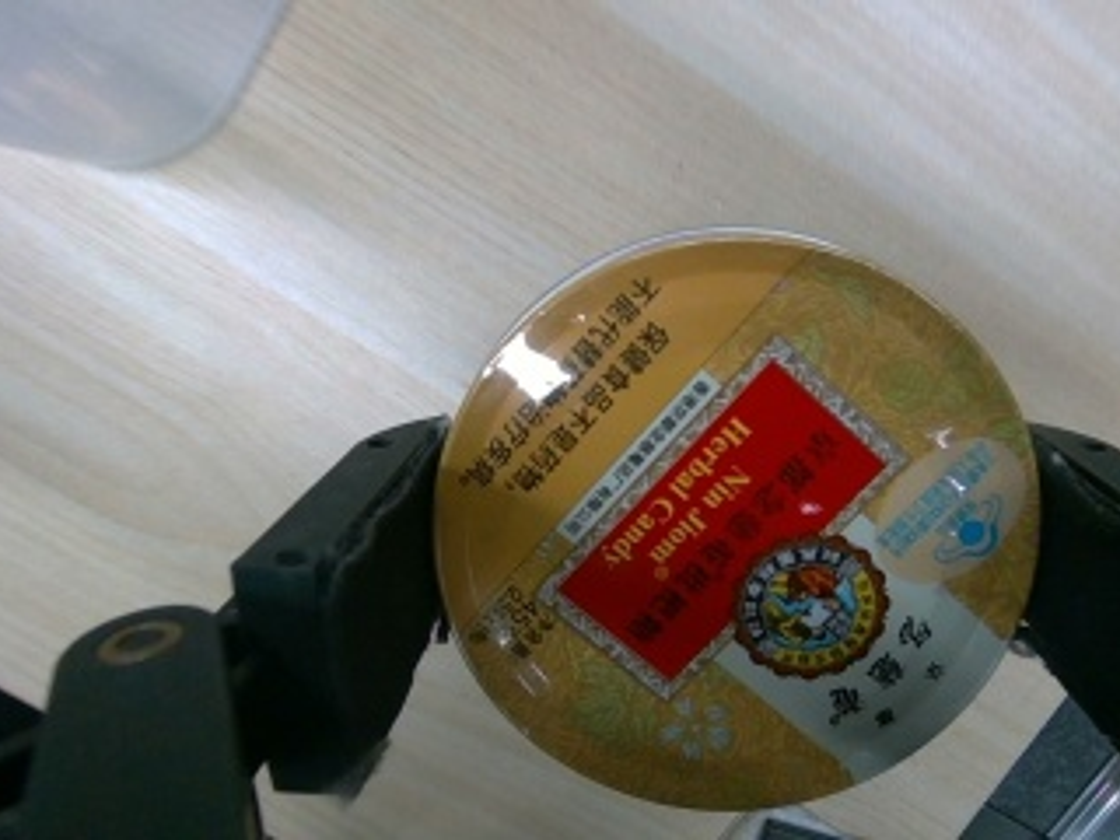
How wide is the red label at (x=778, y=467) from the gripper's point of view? About 13 millimeters
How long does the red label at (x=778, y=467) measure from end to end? About 33 millimeters
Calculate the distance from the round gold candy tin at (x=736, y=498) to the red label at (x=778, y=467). About 6 millimeters
